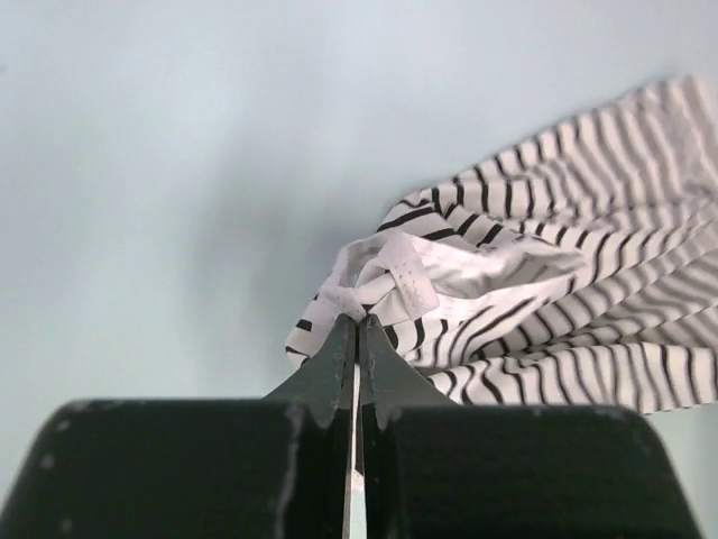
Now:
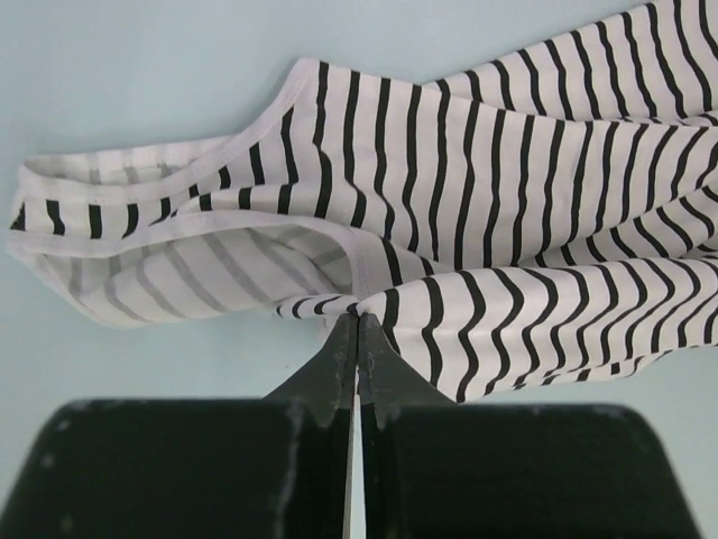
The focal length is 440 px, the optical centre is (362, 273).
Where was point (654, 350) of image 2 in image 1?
hidden
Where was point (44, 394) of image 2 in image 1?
hidden
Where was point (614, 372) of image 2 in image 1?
hidden
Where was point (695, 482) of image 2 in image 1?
out of view
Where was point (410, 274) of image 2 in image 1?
hidden
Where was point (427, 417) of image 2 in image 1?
on the gripper
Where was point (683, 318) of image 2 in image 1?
hidden
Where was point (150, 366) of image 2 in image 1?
hidden
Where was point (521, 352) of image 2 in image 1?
hidden
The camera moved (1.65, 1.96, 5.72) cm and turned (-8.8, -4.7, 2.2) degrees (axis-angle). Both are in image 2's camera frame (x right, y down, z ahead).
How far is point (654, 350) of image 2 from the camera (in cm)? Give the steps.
Same point in image 1: hidden, so can't triangulate
Estimated depth ≈ 26.9 cm
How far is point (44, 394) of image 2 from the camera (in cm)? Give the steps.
Same point in image 1: hidden, so can't triangulate
Estimated depth ≈ 22.8 cm
